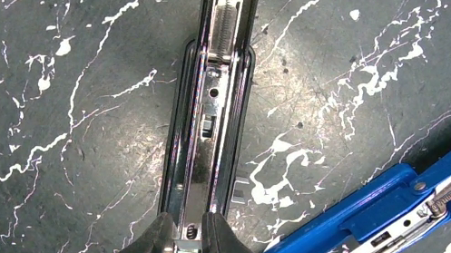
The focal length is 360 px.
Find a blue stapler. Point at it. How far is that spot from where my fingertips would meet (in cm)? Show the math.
Where the fingertips would meet: at (189, 219), depth ≈ 14.9 cm
Blue stapler: at (404, 203), depth ≈ 18.0 cm
Forward = object depth - fingertip depth = 18.0 - 14.9 = 3.1 cm
Right of the fingertips ≈ 10.8 cm
Down from the fingertips ≈ -0.4 cm
Total distance = √(forward² + right² + down²) = √(3.1² + 10.8² + (-0.4)²) = 11.2 cm
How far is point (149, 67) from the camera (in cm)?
18.5
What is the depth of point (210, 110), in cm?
16.4
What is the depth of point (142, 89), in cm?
18.9
